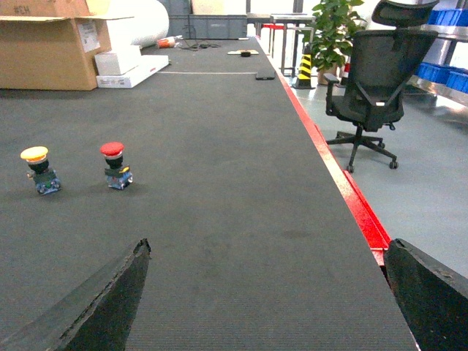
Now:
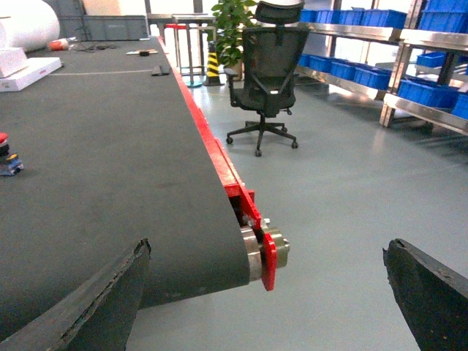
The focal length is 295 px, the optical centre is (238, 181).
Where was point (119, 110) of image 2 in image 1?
[226, 119]
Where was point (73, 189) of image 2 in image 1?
[183, 219]
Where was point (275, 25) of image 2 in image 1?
[395, 28]
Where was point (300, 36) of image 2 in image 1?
[424, 41]
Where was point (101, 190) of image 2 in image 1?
[214, 227]
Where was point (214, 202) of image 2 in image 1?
[362, 274]
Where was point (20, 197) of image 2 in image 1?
[129, 222]
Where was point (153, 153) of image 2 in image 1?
[269, 181]
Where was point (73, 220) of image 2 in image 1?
[185, 269]
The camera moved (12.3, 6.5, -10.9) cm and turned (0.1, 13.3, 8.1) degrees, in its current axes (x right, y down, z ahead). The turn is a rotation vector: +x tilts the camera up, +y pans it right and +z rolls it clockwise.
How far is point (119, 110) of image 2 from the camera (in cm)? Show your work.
Match in image 1: (226, 119)
Lens distortion: small
With the camera's turn undone = (226, 119) rotated by (-0.1, -13.3, -8.1) degrees = (147, 124)
Parallax in x = 147 − 119 = 28 px
Pixels from centre = 147 − 238 = -91 px
Depth = (focal length × move right − pixels from centre × move ahead) / parallax = (295 × 12.3 − (-91) × (-10.9)) / 28 = (3628.5 − 991.9) / 28 = 2636.6 / 28 = 94.2 cm
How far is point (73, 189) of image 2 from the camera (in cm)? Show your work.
Match in image 1: (183, 219)
Lens distortion: small
With the camera's turn undone = (183, 219) rotated by (-0.1, -13.3, -8.1) degrees = (114, 235)
Parallax in y = 235 − 189 = 46 px
Pixels from centre = 235 − 181 = 54 px
Depth = (focal length × move down − pixels from centre × move ahead) / parallax = (295 × 6.5 − 54 × (-10.9)) / 46 = (1917.5 − (-588.6)) / 46 = 2506.1 / 46 = 54.5 cm
